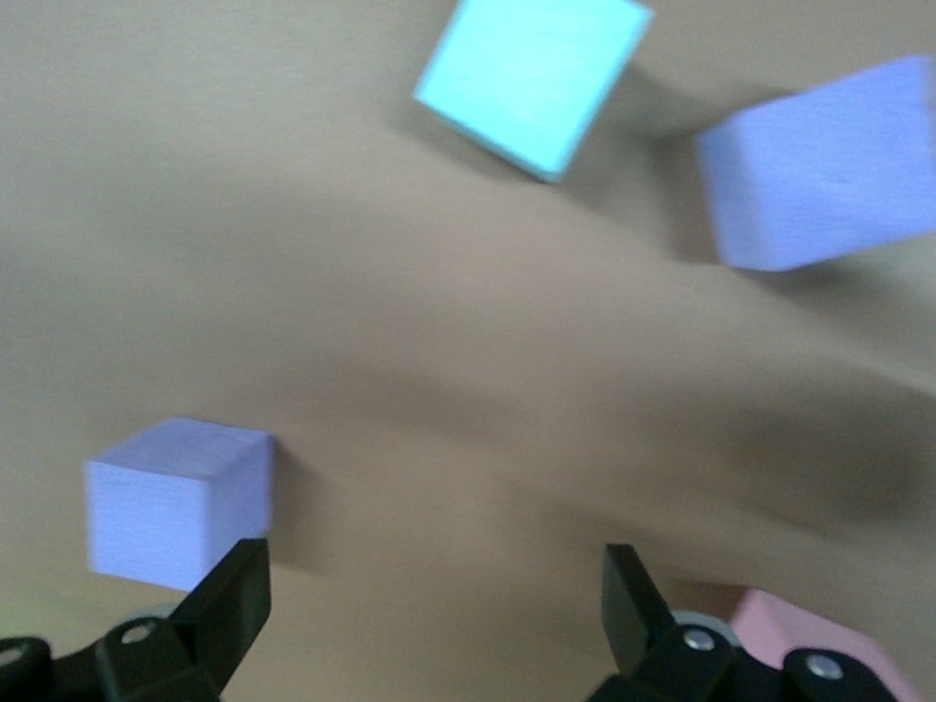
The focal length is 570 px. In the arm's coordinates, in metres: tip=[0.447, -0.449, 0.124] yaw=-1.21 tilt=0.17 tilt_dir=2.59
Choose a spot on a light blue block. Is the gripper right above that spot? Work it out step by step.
Light blue block: at (521, 73)
Where the gripper would land: (486, 429)
Offset right in the image ≈ 0.022 m
Offset up in the image ≈ 0.152 m
Image right, in the arm's axes = (cos(yaw), sin(yaw)) = (cos(-1.21), sin(-1.21)) = (0.353, -0.936)
Image up, in the arm's axes = (-sin(yaw), cos(yaw)) = (0.936, 0.353)
Move = offset right × image right + offset up × image up = 0.022 × (0.353, -0.936) + 0.152 × (0.936, 0.353) = (0.150, 0.033) m
Goal = tip + move = (0.447, -0.449) + (0.150, 0.033) = (0.597, -0.416) m
Length of the move = √(0.150² + 0.033²) = 0.154 m
Lined up (within 0.02 m)? 0.154 ≥ 0.02, so no
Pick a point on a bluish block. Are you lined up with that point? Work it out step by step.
Bluish block: at (821, 174)
Where the gripper would land: (486, 429)
Offset right in the image ≈ 0.124 m
Offset up in the image ≈ 0.114 m
Image right, in the arm's axes = (cos(yaw), sin(yaw)) = (cos(-1.21), sin(-1.21)) = (0.353, -0.936)
Image up, in the arm's axes = (-sin(yaw), cos(yaw)) = (0.936, 0.353)
Move = offset right × image right + offset up × image up = 0.124 × (0.353, -0.936) + 0.114 × (0.936, 0.353) = (0.150, -0.076) m
Goal = tip + move = (0.447, -0.449) + (0.150, -0.076) = (0.597, -0.525) m
Length of the move = √(0.150² + (-0.076)²) = 0.168 m
Lined up (within 0.02 m)? 0.168 ≥ 0.02, so no
